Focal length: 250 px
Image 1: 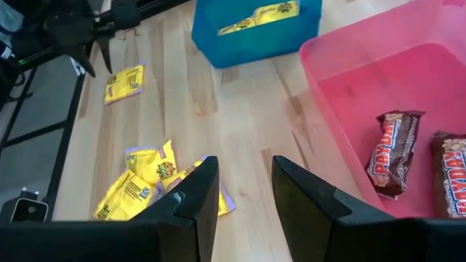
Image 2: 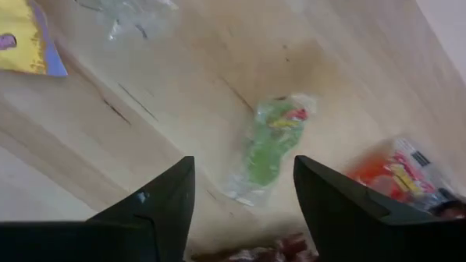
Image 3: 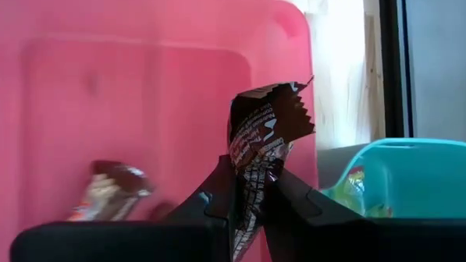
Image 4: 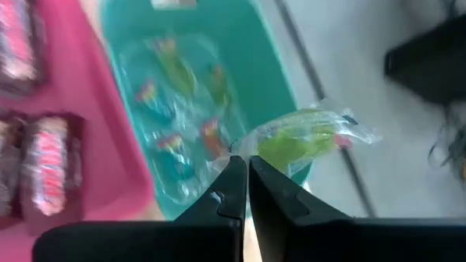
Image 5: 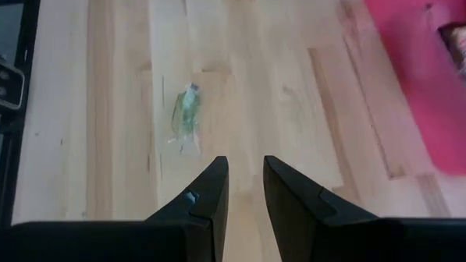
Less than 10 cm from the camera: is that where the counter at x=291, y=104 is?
no
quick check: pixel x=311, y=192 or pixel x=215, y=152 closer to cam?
pixel x=311, y=192
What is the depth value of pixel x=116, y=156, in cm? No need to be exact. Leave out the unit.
26
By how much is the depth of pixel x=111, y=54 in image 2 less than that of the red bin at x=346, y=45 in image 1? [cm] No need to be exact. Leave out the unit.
18
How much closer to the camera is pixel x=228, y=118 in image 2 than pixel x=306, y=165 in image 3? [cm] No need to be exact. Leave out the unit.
3
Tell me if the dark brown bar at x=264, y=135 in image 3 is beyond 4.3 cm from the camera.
yes
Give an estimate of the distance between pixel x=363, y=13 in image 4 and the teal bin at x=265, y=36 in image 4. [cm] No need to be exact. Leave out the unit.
230
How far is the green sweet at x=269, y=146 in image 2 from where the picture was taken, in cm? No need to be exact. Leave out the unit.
13
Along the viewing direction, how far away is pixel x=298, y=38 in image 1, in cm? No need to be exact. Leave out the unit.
36
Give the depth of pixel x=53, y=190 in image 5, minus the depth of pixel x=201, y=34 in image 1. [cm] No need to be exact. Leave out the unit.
-15
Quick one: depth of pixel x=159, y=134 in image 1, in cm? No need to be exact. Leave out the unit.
38
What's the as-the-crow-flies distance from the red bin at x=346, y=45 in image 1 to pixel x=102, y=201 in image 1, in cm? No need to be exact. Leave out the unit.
37
